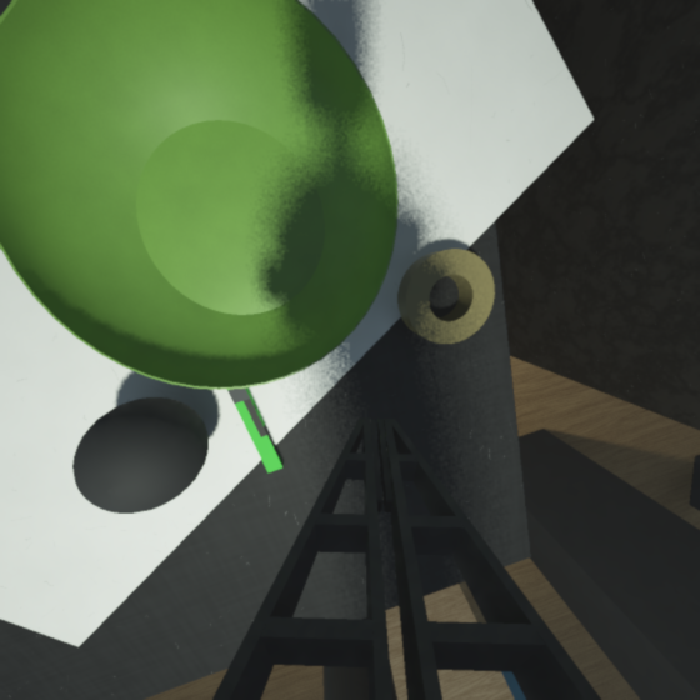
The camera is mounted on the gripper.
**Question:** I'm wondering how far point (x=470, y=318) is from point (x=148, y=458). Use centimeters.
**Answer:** Approximately 21.3 centimetres

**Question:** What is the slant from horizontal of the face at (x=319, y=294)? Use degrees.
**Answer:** Approximately 40 degrees

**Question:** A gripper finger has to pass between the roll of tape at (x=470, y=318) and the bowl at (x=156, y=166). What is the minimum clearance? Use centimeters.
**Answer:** Approximately 3.2 centimetres

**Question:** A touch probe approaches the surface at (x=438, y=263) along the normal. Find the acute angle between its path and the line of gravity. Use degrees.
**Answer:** Approximately 1 degree

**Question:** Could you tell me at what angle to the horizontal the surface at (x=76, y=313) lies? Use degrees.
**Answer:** Approximately 73 degrees

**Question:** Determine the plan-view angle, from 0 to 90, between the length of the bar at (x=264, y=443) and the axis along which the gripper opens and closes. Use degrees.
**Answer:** Approximately 71 degrees

